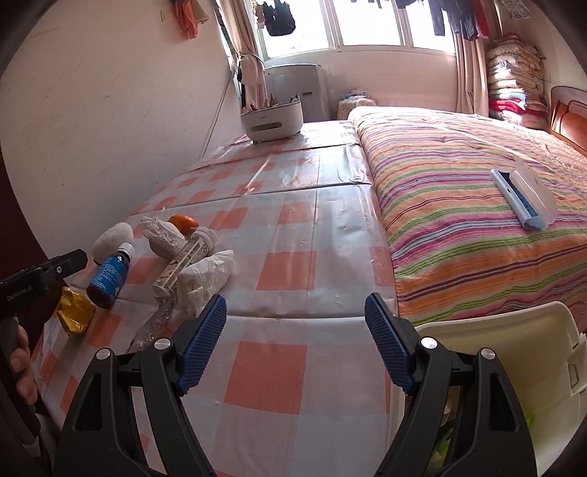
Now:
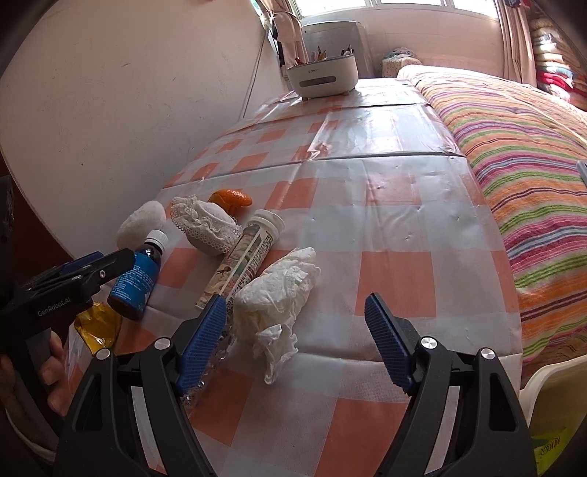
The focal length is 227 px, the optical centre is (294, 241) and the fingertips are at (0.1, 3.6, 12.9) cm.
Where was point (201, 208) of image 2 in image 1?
[162, 225]
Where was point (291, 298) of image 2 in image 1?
[210, 272]
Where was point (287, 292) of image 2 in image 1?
[208, 269]
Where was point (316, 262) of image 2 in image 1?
[233, 258]
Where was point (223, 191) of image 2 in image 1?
[178, 216]
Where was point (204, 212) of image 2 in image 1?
[163, 227]
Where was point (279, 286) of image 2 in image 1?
[204, 266]
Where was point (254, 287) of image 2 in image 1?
[189, 267]
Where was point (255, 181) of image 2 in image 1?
[203, 210]
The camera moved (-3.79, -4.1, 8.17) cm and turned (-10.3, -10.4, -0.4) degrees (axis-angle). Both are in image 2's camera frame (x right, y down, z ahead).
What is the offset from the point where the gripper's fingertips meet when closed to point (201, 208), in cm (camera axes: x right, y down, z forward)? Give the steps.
Same point in image 1: (162, 225)
Lens distortion: large, but it has little effect on this depth
With the camera's turn undone = (162, 225) rotated by (10.3, 10.4, 0.4) degrees = (210, 185)
Parallax in y = 185 - 208 = -23 px
Pixels from centre = 185 - 241 = -56 px
Depth = (focal length * move down - pixels from centre * move ahead) / parallax = (227 * (-4.1) - (-56) * 8.17) / (-23) = (-930.7 - (-457.52)) / (-23) = -473.18 / (-23) = 20.6 cm
Right of the camera ≈ -9.0 cm
Down from the camera ≈ -3.2 cm
From the fingertips = (right, down, depth) - fingertips = (-9.0, -3.2, 20.6) - (0.1, 3.6, 12.9) = (-9.1, -6.8, 7.7) cm
Between the fingers? no
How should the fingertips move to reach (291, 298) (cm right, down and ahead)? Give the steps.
Same point in image 1: (210, 272)
Lens distortion: small
With the camera's turn undone = (210, 272) rotated by (10.3, 10.4, 0.4) degrees = (255, 230)
Parallax in y = 230 - 298 = -68 px
Pixels from centre = 230 - 241 = -11 px
Depth = (focal length * move down - pixels from centre * move ahead) / parallax = (227 * (-4.1) - (-11) * 8.17) / (-68) = (-930.7 - (-89.87)) / (-68) = -840.83 / (-68) = 12.4 cm
Right of the camera = (x - centre x) * depth / focal length = (291 - 294) * 12.4 / 227 = -0.2 cm
Down from the camera = (y - centre y) * depth / focal length = (298 - 241) * 12.4 / 227 = 3.1 cm
From the fingertips = (right, down, depth) - fingertips = (-0.2, 3.1, 12.4) - (0.1, 3.6, 12.9) = (-0.3, -0.5, -0.5) cm
Between the fingers? yes
